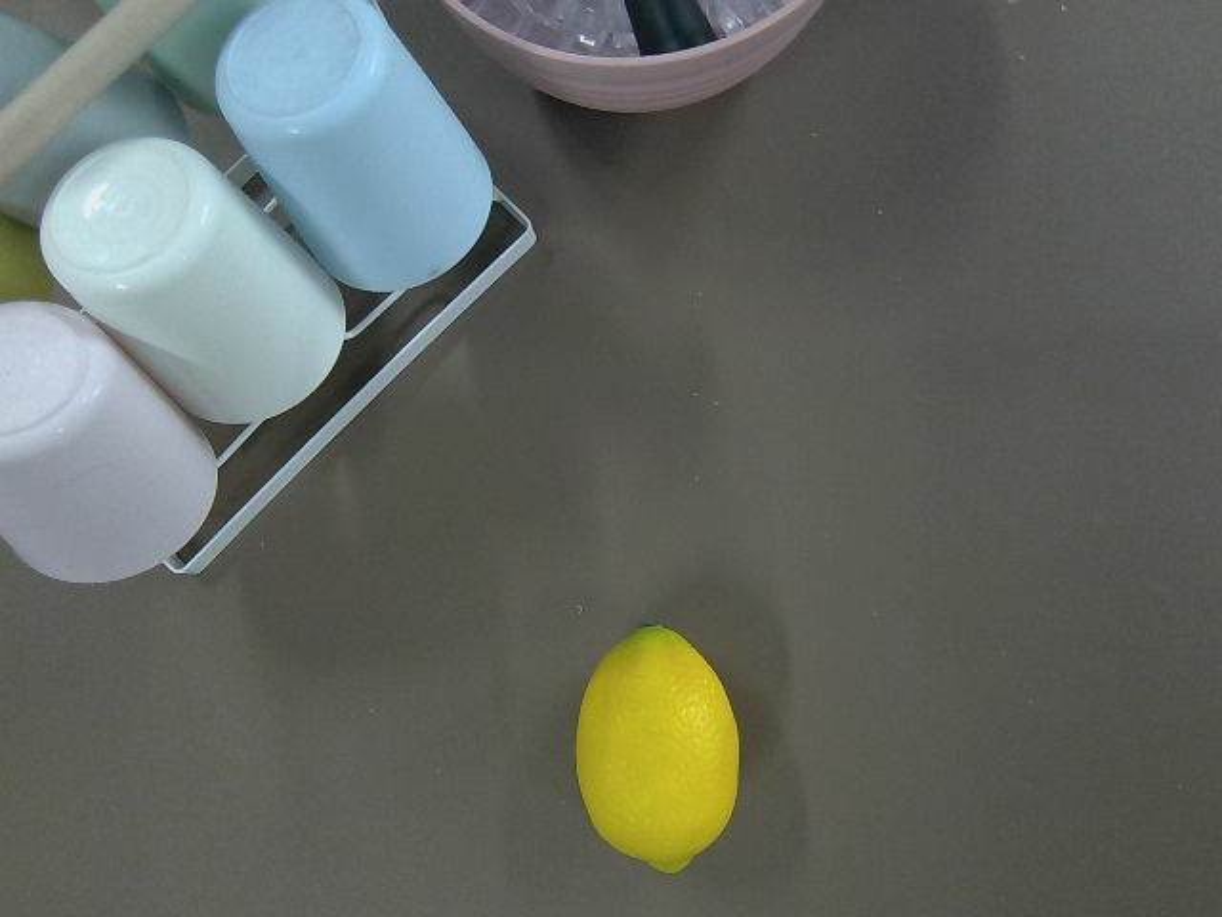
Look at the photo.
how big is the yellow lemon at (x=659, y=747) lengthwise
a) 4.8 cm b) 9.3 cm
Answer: b
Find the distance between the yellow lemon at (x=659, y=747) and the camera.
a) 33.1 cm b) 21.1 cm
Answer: a
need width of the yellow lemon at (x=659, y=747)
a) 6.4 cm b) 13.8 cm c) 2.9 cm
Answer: a
